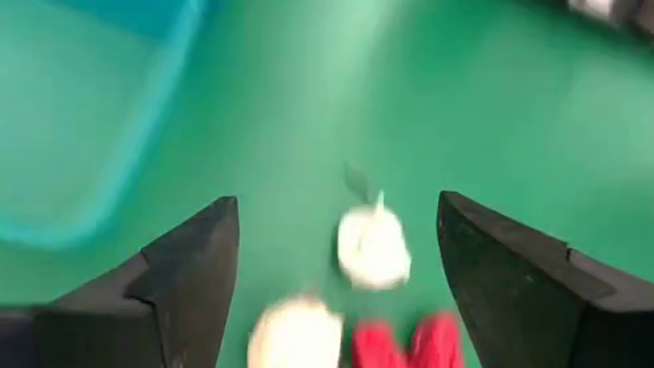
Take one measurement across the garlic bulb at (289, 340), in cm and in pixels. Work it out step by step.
Physical size: about 3.7 cm
Edge pixels: (251, 340), (340, 340)
Size in the image = 340 - 251 = 89 px
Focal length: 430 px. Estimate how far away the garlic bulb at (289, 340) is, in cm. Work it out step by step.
Distance from the camera = focal length * physical size / size in the image = 430 * 3.7 / 89 = 17.9 cm
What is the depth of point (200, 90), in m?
0.231
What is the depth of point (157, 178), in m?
0.209
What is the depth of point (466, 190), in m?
0.251
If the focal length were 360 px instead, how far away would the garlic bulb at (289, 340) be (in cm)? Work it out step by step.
Distance from the camera = focal length * physical size / size in the image = 360 * 3.7 / 89 = 15.0 cm
